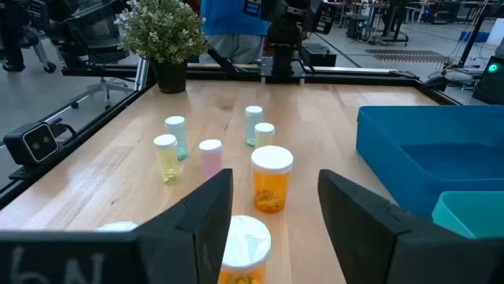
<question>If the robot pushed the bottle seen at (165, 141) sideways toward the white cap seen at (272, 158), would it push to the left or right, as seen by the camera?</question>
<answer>right</answer>
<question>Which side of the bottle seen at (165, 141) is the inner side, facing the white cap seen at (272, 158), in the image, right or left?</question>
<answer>right</answer>
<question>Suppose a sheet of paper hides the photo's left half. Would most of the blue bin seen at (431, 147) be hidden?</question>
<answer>no</answer>
